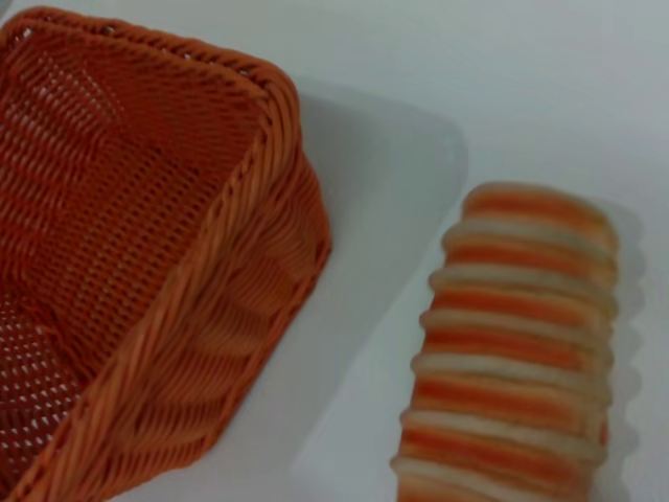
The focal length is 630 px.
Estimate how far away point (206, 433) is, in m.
0.276
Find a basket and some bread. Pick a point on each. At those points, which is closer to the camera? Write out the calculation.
Basket: at (165, 234), depth ≈ 35.8 cm
Bread: at (505, 417), depth ≈ 19.0 cm
Depths: 19.0 < 35.8
Closer: bread
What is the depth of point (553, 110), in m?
0.268
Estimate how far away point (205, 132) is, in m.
0.322
